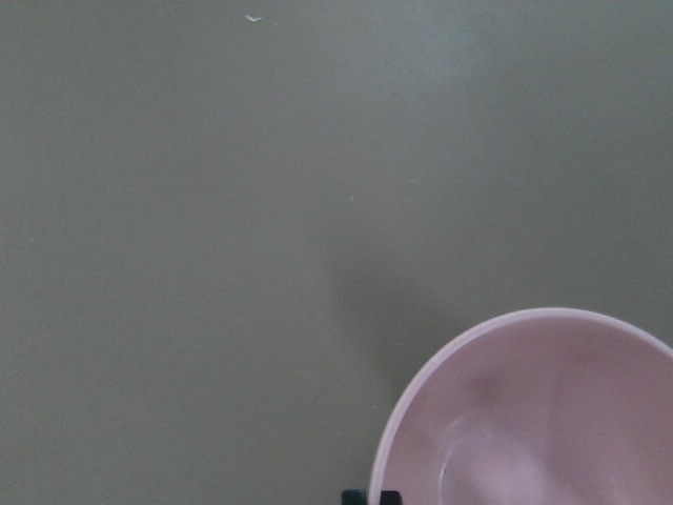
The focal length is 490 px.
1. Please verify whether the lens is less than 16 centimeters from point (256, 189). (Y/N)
N
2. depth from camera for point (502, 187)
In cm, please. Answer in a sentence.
I'd estimate 23.6 centimeters.
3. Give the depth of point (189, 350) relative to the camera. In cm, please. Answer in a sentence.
I'd say 20.3 centimeters.
